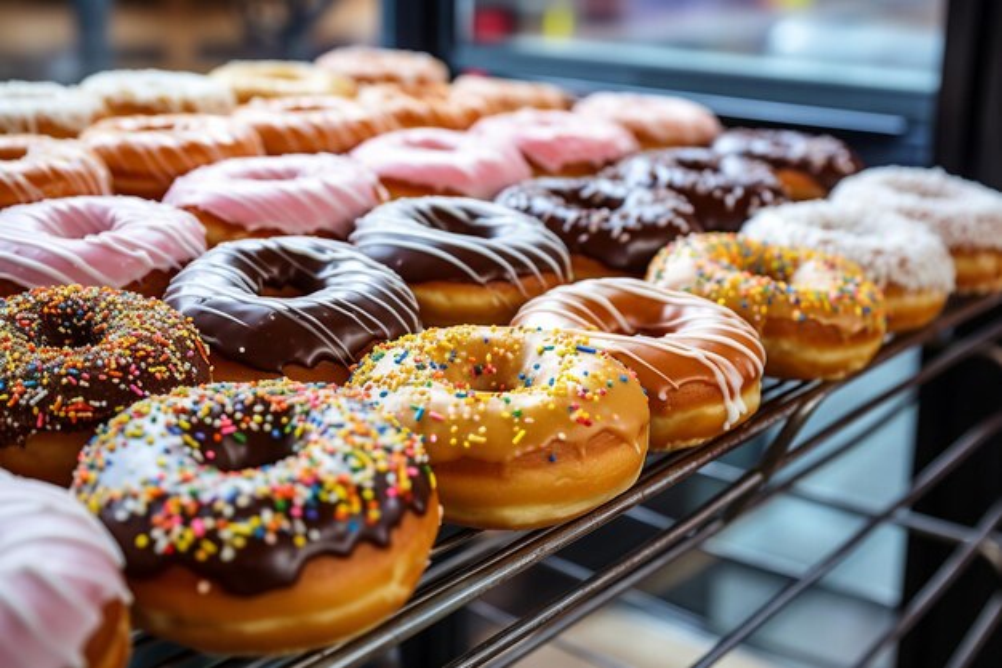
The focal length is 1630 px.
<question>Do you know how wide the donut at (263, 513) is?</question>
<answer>10.1 centimetres.</answer>
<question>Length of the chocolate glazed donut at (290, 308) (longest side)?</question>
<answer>8.7 centimetres.</answer>
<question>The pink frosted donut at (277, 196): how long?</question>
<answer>9.1 centimetres.</answer>
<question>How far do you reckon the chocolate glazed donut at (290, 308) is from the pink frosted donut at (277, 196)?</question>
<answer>11.9 centimetres.</answer>
